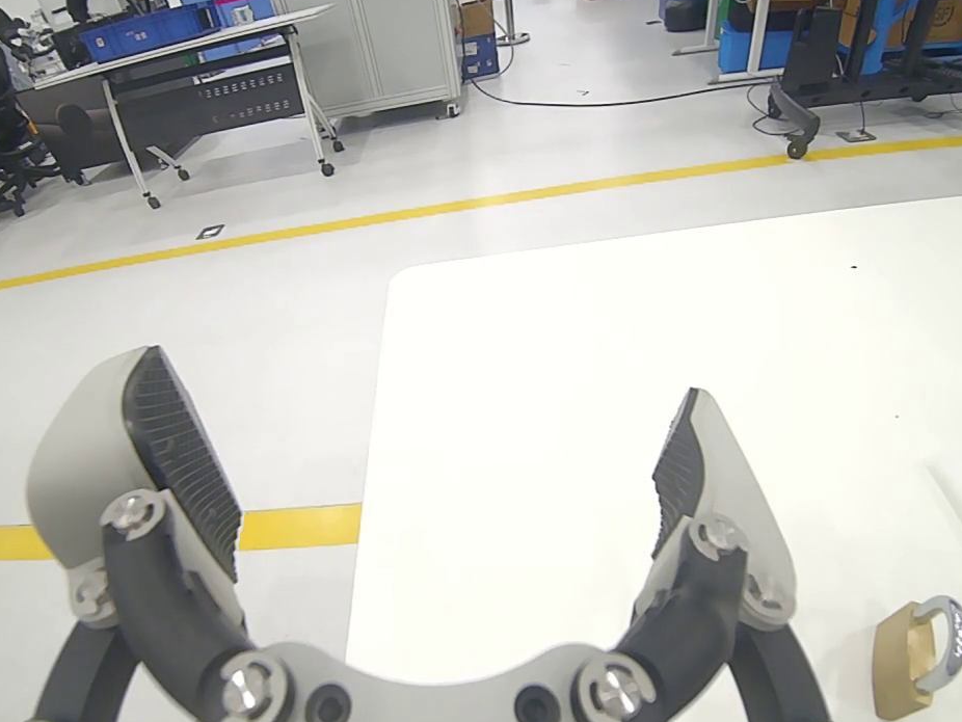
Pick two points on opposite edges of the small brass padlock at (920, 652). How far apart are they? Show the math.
True span ≈ 4.3 cm
Edge pixels: (920, 605), (920, 709)
Span in the image = 709 - 605 = 104 px
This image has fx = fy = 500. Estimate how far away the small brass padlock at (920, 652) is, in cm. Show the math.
Distance from the camera = focal length * true span / span in the image = 500 * 4.3 / 104 = 20.7 cm
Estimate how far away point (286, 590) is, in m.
1.022
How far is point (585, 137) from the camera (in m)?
2.508
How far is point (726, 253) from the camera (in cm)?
45.0
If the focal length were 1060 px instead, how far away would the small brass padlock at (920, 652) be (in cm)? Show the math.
Distance from the camera = focal length * true span / span in the image = 1060 * 4.3 / 104 = 43.8 cm
